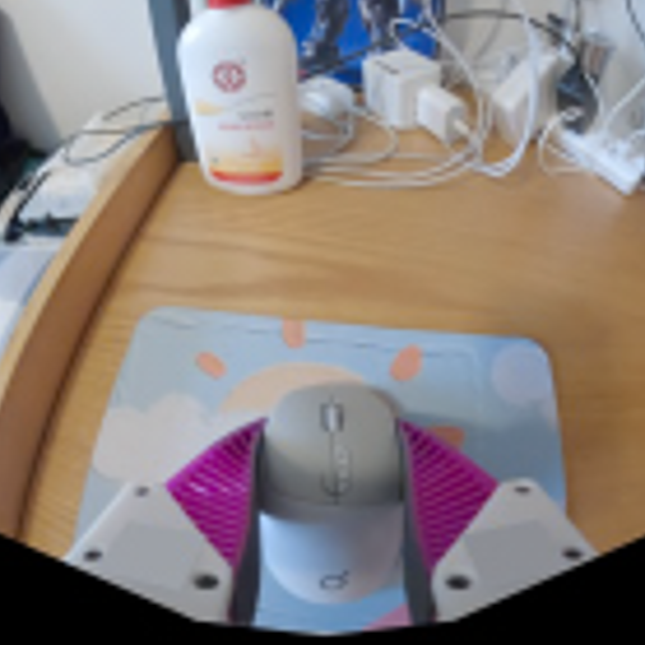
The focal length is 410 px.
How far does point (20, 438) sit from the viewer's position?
0.181 meters

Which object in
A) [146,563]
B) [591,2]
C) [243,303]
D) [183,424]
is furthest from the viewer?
[591,2]

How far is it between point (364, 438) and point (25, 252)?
387mm

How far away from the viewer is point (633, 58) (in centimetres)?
31.4

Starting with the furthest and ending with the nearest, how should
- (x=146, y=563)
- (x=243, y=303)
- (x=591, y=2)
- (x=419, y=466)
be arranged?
(x=591, y=2) → (x=243, y=303) → (x=419, y=466) → (x=146, y=563)

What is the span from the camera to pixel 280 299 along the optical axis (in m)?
0.255

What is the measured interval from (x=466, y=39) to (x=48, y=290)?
496mm

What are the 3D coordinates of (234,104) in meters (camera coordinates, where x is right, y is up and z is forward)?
(-0.059, 0.141, 0.235)

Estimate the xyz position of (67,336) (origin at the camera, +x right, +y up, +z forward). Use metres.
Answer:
(-0.166, -0.014, 0.228)

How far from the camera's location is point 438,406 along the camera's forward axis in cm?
21.3

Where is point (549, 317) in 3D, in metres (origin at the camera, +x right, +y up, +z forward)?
(0.152, -0.001, 0.243)

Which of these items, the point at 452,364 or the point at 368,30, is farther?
the point at 368,30

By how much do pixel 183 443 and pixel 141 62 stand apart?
537mm

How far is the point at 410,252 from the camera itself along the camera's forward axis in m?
0.274

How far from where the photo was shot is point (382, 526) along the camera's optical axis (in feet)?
0.443

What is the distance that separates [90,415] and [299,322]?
142mm

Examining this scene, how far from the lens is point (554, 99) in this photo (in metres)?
0.292

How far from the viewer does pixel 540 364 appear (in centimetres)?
22.3

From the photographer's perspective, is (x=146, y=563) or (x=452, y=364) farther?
(x=452, y=364)

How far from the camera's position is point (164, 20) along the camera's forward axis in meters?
0.219

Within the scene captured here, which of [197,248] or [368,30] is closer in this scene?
[197,248]

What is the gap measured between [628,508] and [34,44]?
2.939 feet

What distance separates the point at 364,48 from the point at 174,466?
409mm
